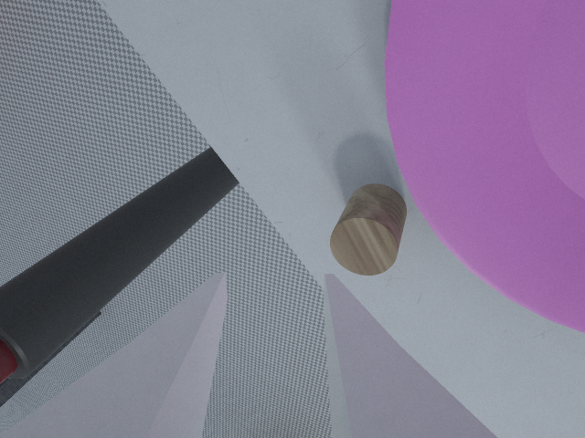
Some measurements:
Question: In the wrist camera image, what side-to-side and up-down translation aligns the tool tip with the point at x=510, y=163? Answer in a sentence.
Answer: In the plane normal to the approach direction, the tool must move to align with the point at x=510, y=163 by 9.4 centimetres to the right and 1.1 centimetres up.

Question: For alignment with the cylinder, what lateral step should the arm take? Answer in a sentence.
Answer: The lateral move that lines the hand up with the cylinder is 3.7 centimetres to the right.

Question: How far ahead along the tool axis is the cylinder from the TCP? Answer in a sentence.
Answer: The forward offset of the cylinder from the gripper's fingertips along the gripper's pointing direction is 6.5 centimetres.

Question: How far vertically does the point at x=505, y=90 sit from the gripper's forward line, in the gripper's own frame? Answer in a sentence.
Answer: In the gripper's own frame, the point at x=505, y=90's up/down displacement from the approach line is 4.0 centimetres up.

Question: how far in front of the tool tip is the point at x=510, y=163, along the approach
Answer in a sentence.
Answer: Along the tool axis, the point at x=510, y=163 sits beyond the tool tip by 7.3 centimetres.

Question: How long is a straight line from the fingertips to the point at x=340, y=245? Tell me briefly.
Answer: Distance from the fingertips to the point at x=340, y=245: 7.9 centimetres.

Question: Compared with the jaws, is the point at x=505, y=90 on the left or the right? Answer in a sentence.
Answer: The side of the gripper that the point at x=505, y=90 is on is the right.

